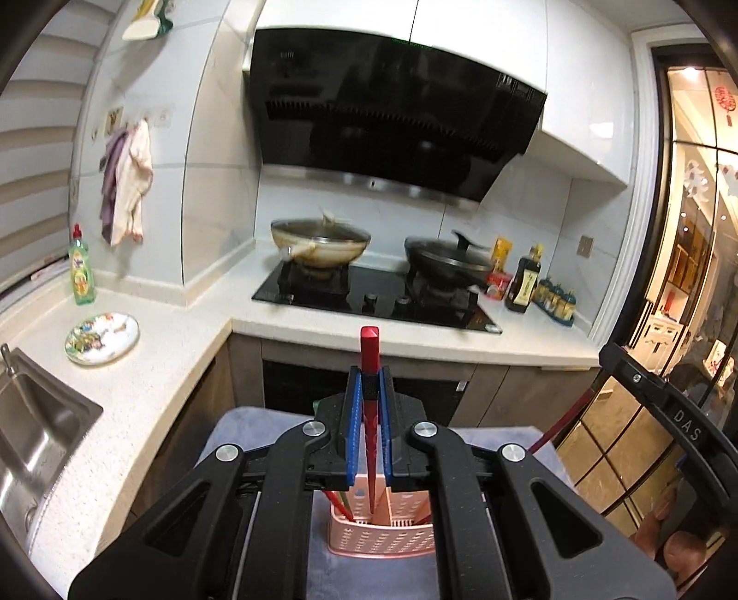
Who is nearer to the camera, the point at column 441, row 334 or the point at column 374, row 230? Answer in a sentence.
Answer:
Checking the point at column 441, row 334 against the point at column 374, row 230, the one with less depth is the point at column 441, row 334.
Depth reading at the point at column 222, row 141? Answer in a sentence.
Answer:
Measured from the camera, the point at column 222, row 141 is 62.7cm away.
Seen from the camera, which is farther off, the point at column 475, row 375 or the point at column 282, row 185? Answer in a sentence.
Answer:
Between the point at column 282, row 185 and the point at column 475, row 375, the one that lies farther from the camera is the point at column 282, row 185.
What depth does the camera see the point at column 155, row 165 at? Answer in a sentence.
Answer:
Measured from the camera, the point at column 155, row 165 is 47.6cm away.
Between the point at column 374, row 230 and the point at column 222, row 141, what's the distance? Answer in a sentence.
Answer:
The straight-line distance between the point at column 374, row 230 and the point at column 222, row 141 is 70.8cm.
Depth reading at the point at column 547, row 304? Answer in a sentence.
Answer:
The range from the camera to the point at column 547, row 304 is 110.4cm.
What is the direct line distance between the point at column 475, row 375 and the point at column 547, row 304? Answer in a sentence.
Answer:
The estimated distance from the point at column 547, row 304 to the point at column 475, row 375 is 63.2cm.
